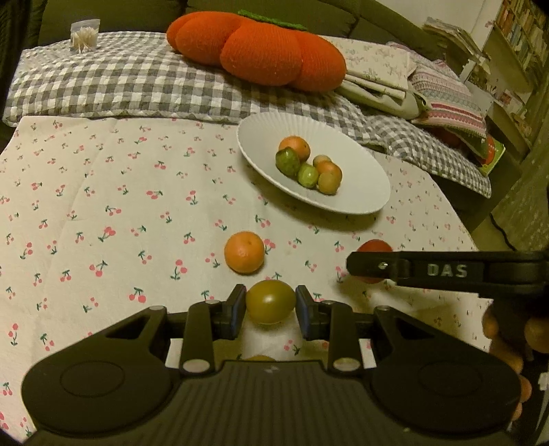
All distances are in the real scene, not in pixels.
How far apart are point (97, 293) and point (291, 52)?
407 millimetres

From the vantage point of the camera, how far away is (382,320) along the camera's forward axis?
8.4cm

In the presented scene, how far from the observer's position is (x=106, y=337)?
0.218ft

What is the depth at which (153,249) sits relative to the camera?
20.4 centimetres

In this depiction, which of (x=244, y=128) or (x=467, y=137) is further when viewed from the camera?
(x=467, y=137)

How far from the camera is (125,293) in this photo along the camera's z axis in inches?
6.74

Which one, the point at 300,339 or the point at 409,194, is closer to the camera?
the point at 300,339

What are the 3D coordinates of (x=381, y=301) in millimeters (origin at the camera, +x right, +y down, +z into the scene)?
(112, 73, 237)

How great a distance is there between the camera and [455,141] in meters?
0.647

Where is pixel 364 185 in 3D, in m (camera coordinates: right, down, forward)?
(0.126, -0.061, 0.328)

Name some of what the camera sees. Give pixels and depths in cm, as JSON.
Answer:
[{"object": "yellow-green round fruit", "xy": [270, 301], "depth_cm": 14.5}, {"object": "loose orange", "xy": [244, 252], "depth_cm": 20.3}, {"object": "white ribbed plate", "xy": [357, 199], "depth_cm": 29.9}, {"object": "cherry-print cloth", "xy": [103, 206], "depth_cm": 21.2}, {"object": "grey checked blanket", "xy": [120, 82], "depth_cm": 29.0}, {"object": "orange pumpkin cushion", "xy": [257, 48], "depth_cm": 31.1}]

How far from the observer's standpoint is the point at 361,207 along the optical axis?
0.278 metres

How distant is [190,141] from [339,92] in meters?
0.448

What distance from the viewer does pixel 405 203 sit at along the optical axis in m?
0.386

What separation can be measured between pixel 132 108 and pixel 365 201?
0.346m

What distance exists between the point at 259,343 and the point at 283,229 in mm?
122

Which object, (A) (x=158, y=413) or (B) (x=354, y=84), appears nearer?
(A) (x=158, y=413)

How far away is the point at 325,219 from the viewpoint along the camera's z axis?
0.962 feet
